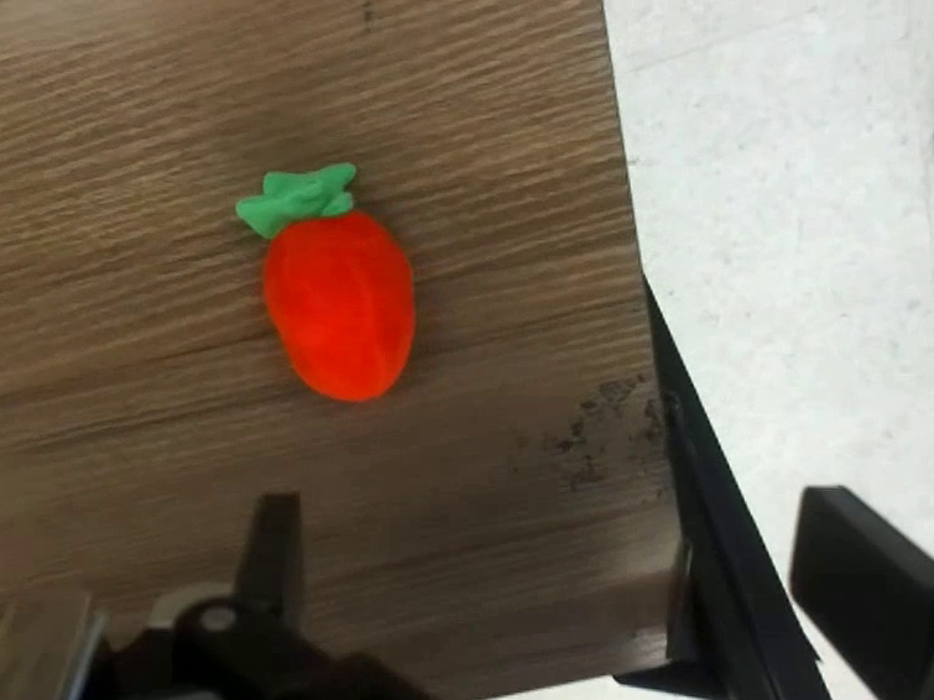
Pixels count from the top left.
Looking at the picture, what's the actual width of the toy?
4.5 centimetres.
How long is it, the toy?
7.5 centimetres.
i need the depth for the toy
26.5 centimetres.
